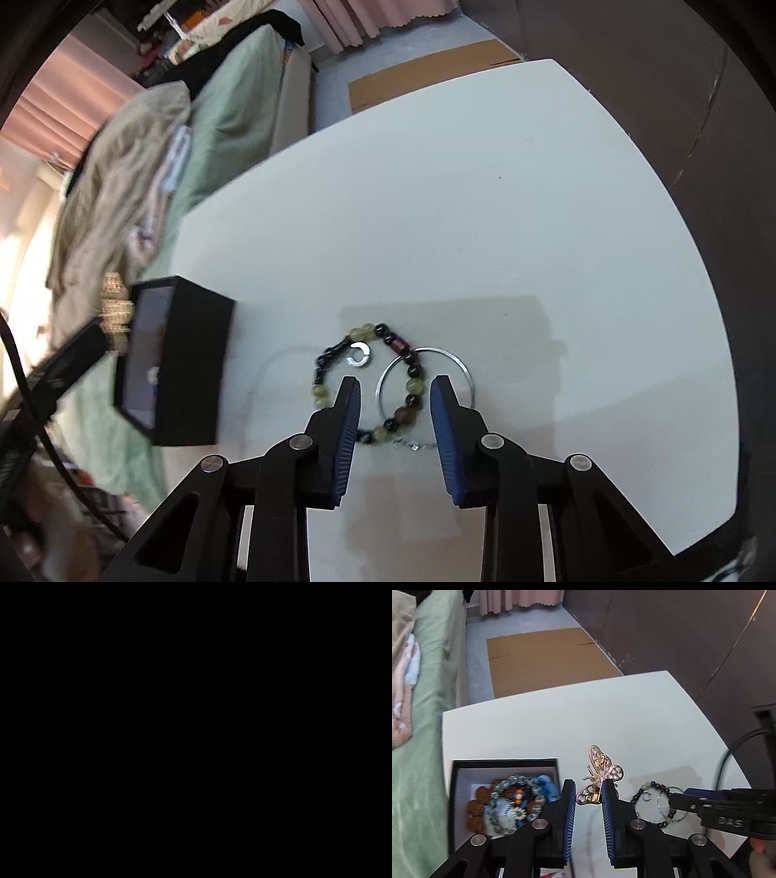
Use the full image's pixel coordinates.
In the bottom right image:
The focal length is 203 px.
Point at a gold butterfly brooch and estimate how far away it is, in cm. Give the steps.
Location: (600, 775)
Edges: (594, 804), (607, 756)
Apparent size = sqrt((607 - 594)^2 + (804 - 756)^2) = 50 px
Physical size ≈ 3.5 cm
Distance from the camera = focal length * physical size / apparent size = 203 * 3.5 / 50 = 14.2 cm
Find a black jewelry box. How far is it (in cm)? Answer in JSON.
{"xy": [454, 800], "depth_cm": 15.0}
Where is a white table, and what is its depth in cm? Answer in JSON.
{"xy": [552, 721], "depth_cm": 28.3}
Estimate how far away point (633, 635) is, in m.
0.935
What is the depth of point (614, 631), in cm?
106.0
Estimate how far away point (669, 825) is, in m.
0.224
